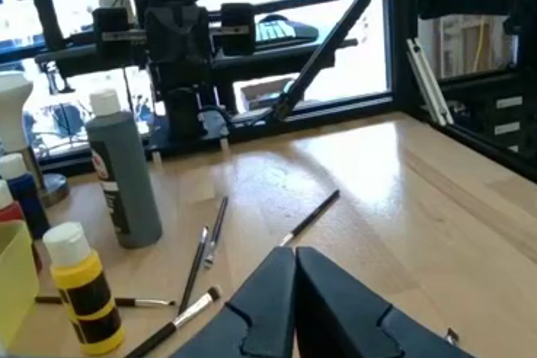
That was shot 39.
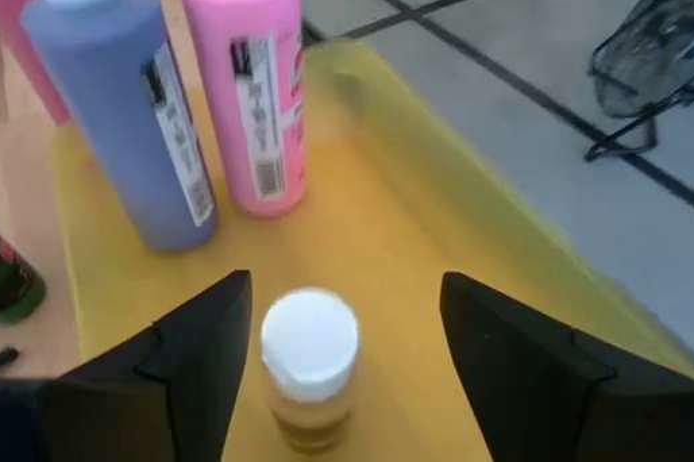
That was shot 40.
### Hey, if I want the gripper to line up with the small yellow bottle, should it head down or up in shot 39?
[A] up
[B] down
[B] down

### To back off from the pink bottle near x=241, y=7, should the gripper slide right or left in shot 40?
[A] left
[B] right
[B] right

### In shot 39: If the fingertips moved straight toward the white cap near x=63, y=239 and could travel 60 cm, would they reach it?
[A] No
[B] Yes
[B] Yes

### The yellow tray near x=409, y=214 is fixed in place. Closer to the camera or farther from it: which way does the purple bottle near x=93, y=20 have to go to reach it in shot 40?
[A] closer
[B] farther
[B] farther

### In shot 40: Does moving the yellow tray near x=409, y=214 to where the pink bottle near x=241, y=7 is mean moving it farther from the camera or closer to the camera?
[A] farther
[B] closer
[B] closer

